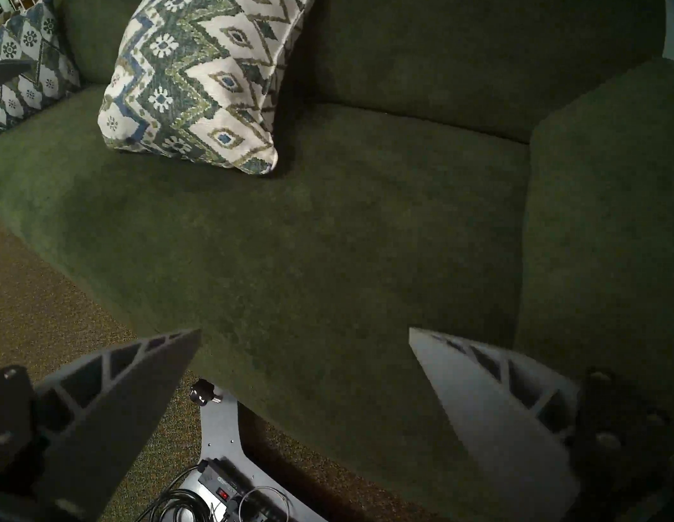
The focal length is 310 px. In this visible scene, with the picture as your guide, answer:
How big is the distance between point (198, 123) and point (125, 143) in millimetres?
228

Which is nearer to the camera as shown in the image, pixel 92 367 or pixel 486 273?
pixel 92 367

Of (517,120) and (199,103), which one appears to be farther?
(517,120)

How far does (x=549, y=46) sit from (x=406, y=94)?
25.2cm

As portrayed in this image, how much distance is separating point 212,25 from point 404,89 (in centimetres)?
35.0

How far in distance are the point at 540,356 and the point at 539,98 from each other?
17.13 inches

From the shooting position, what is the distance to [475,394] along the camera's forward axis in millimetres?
77

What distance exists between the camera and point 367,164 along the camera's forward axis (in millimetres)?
514

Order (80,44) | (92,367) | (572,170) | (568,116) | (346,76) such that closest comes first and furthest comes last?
(92,367), (572,170), (568,116), (346,76), (80,44)

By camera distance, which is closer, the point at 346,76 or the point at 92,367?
the point at 92,367

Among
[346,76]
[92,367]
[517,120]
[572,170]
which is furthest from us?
[346,76]

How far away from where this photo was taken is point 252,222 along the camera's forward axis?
0.46 m

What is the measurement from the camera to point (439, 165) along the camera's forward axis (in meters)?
0.50

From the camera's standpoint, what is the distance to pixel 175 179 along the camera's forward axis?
0.53 m

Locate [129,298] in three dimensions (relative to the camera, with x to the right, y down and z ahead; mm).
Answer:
(-314, 60, 429)

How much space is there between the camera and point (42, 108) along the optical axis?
842 mm

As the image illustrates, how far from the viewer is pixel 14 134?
2.549ft

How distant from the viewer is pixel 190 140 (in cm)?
45.4

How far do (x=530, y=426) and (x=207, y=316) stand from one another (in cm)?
39.8

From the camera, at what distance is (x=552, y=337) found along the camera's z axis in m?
0.25

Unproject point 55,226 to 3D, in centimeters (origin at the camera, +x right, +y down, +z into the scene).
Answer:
(-55.5, -6.5, 50.9)

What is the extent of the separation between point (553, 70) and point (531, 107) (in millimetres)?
68

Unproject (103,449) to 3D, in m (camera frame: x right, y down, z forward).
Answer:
(-0.052, 0.044, 0.058)
